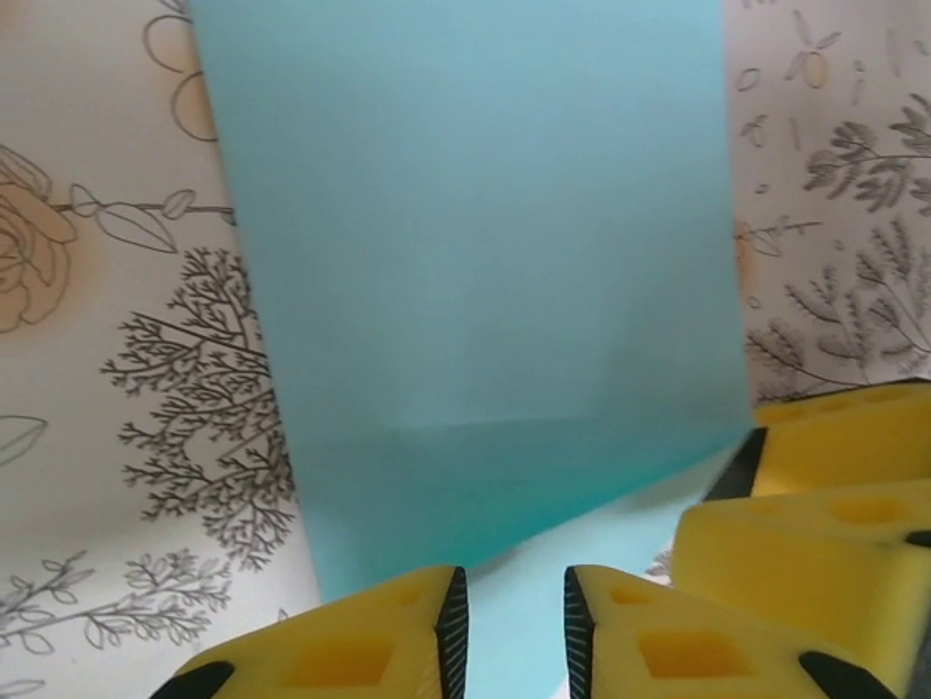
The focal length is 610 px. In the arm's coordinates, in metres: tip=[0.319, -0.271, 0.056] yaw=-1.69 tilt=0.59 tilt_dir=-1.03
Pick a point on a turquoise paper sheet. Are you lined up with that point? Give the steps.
Turquoise paper sheet: at (483, 274)
Where the gripper would land: (428, 516)
Error right in the image: about 0.013 m
Error up in the image: about 0.050 m
Image right, in the arm's axes = (cos(yaw), sin(yaw)) = (cos(-1.69), sin(-1.69)) = (-0.119, -0.993)
Image up, in the arm's axes = (-sin(yaw), cos(yaw)) = (0.993, -0.119)
Move = error right * image right + error up * image up = 0.013 * (-0.119, -0.993) + 0.050 * (0.993, -0.119) = (0.048, -0.019) m
Target = tip + move = (0.319, -0.271) + (0.048, -0.019) = (0.367, -0.290) m
Distance to move = sqrt(0.048^2 + (-0.019)^2) = 0.052 m
Lined up (within 0.02 m)? 0.052 >= 0.02, so no
